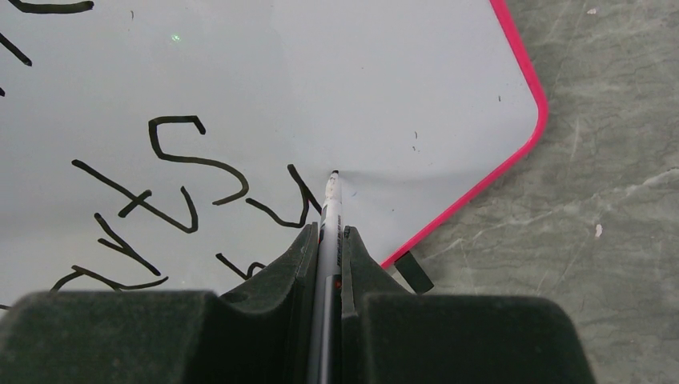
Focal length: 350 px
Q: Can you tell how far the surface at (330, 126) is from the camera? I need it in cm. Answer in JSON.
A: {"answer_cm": 17.6}
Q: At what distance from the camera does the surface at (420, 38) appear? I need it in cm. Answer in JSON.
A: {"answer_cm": 16.4}
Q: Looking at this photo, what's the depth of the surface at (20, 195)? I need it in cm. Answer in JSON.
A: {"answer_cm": 15.8}
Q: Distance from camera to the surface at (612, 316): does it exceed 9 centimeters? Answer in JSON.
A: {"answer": true}
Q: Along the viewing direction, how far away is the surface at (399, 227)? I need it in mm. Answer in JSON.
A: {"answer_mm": 215}
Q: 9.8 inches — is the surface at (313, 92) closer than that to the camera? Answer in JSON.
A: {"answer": true}
